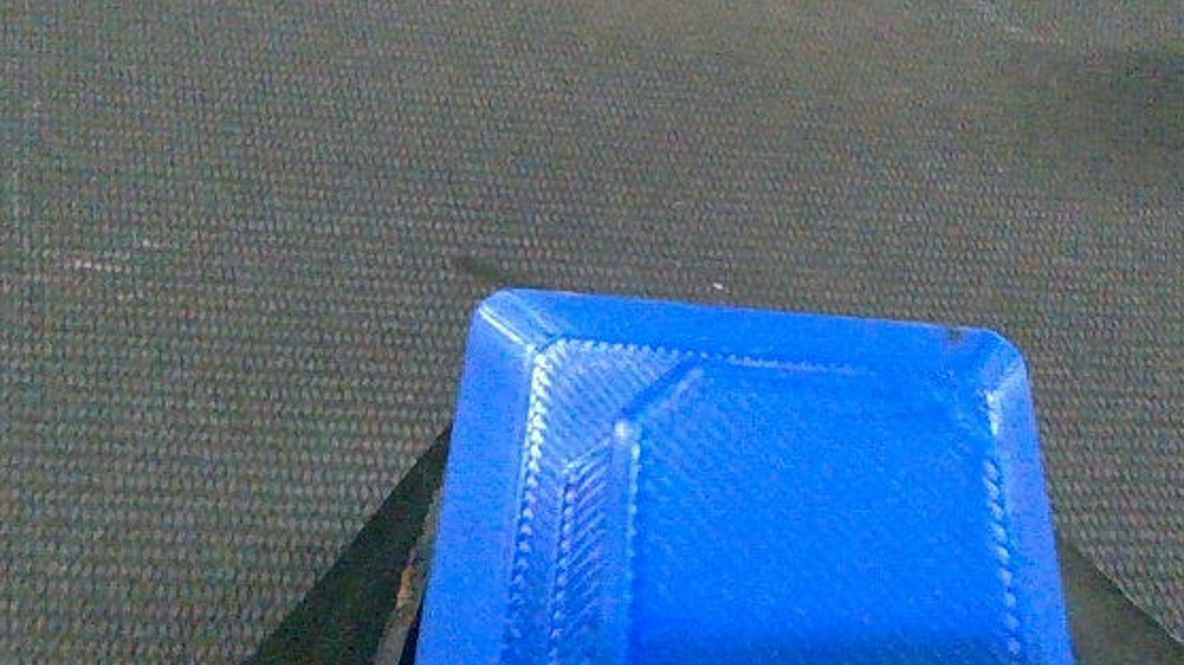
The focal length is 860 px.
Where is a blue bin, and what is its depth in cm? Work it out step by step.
Position in the image: (736, 525)
Edge pixels: (441, 517), (1049, 517)
Span in the image = 1049 - 441 = 608 px
Physical span: about 4.6 cm
Depth = focal length * physical span / span in the image = 860 * 4.6 / 608 = 6.5 cm
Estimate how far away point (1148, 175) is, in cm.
17.2
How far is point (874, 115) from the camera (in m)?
0.172
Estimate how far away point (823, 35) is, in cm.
18.1
